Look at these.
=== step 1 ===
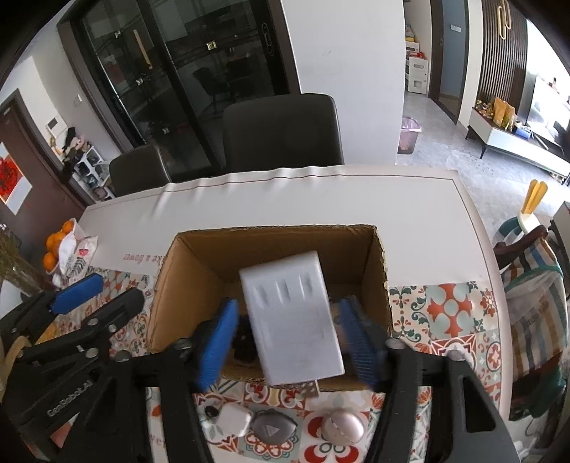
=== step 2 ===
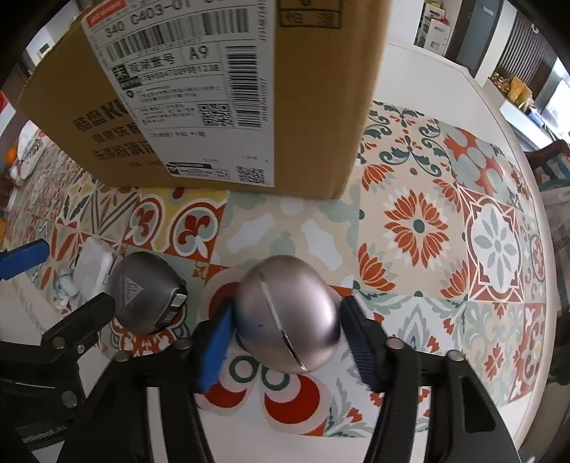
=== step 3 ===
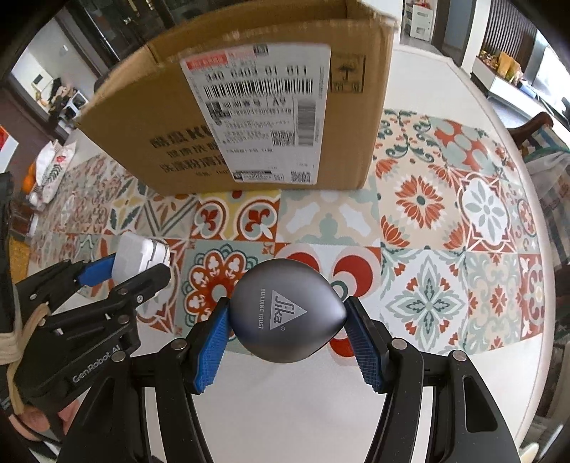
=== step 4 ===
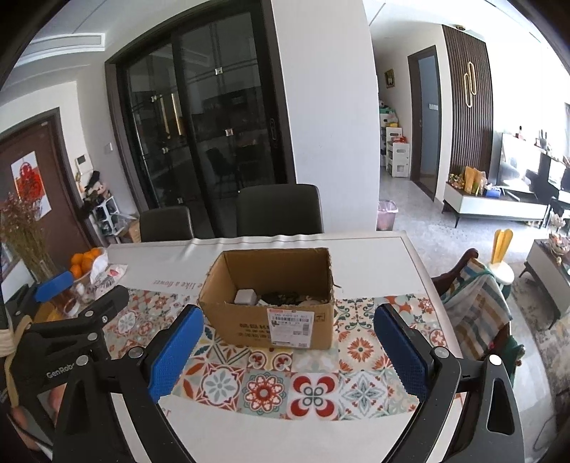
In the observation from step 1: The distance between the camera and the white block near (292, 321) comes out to 0.106 meters.
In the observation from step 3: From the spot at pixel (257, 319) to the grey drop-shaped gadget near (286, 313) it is 0.014 meters.
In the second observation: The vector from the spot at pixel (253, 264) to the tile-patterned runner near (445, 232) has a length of 0.140 meters.
